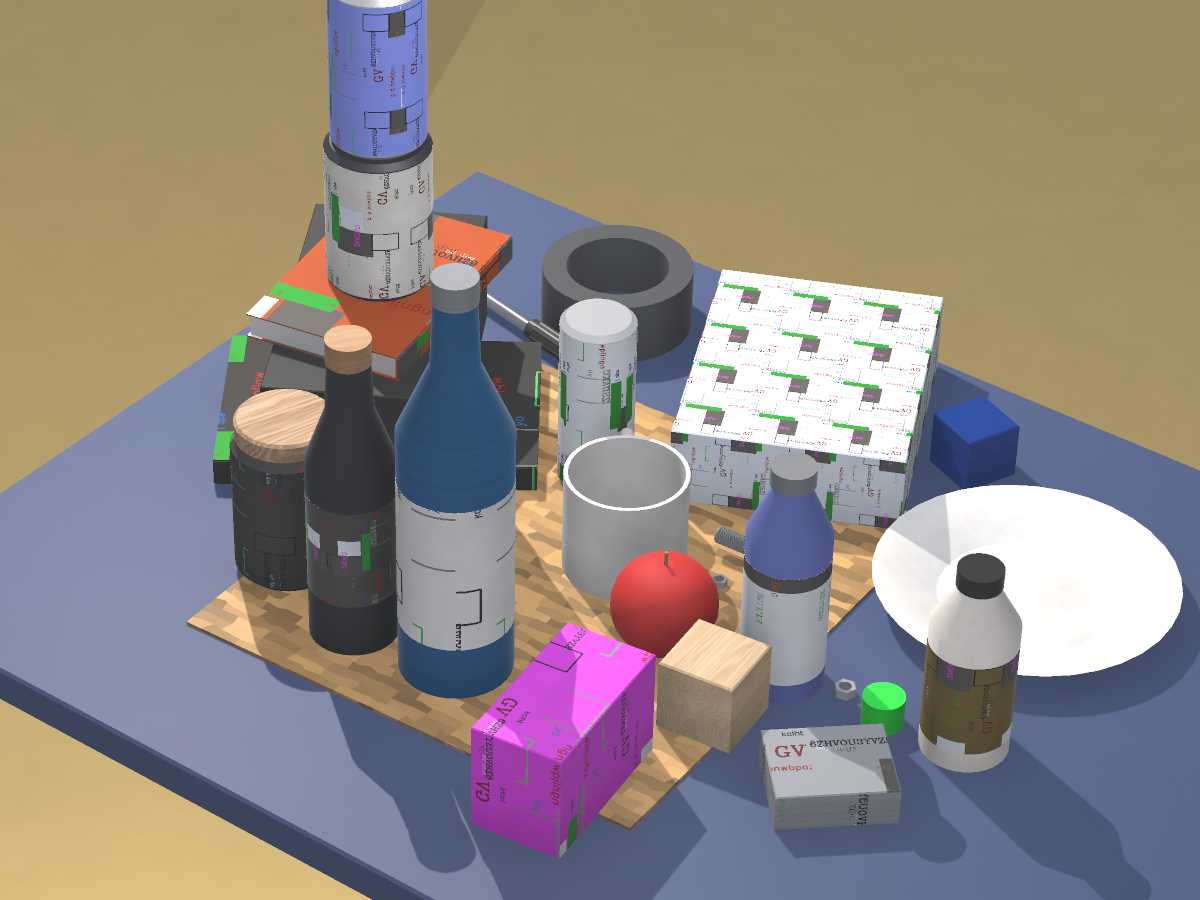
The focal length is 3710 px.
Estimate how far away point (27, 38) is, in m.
4.623
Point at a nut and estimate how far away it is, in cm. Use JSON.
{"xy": [845, 689], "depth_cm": 241.3}
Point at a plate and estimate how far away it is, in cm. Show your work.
Location: (1055, 575)
Edges: (885, 531), (1172, 625)
Size in the image = √((1172 − 885)² + (625 − 531)²) = 302 px
Actual size ≈ 20.6 cm
Depth = focal length × actual size / size in the image = 3710 × 20.6 / 302 = 253.1 cm
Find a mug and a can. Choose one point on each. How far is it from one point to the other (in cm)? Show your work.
Mug: pixel (621, 507), depth ≈ 253.5 cm
Can: pixel (595, 374), depth ≈ 251.0 cm
Offset across the image ≈ 9.2 cm
Depth offset = 253.5 − 251.0 = 2.5 cm
Distance = √(offset across the image² + depth offset²) = √(9.2² + 2.5²) = 9.5 cm
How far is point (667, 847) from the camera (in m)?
2.287
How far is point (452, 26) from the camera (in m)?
4.669
